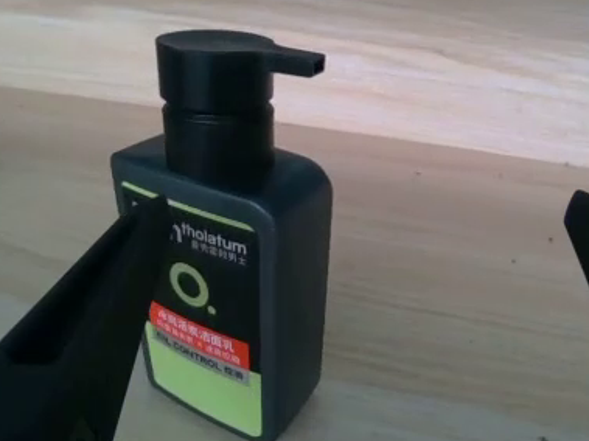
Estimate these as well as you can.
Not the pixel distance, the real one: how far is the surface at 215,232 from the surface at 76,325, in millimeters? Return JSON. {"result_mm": 73}
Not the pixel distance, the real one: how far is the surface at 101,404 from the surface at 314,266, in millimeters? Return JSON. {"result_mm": 100}
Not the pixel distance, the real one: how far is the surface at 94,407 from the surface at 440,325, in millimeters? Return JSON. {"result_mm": 198}
